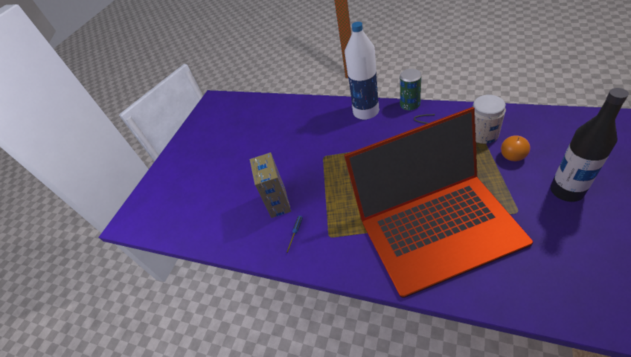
estimated 3D distance, the can near (410,89) to the box near (270,185) (inches) = 21.6
the laptop near (431,204)–point (164,277) distance (inches) = 64.9
the can near (410,89) behind point (507,155) (depth) (inches) = 6.4
closest to lens, the jar near (488,117) or point (320,326) = jar near (488,117)
point (164,277)/the box near (270,185) farther from lens = point (164,277)
depth at the laptop near (431,204) (inches) = 37.8
nearest to cam (point (263,299)|point (394,150)) = point (394,150)
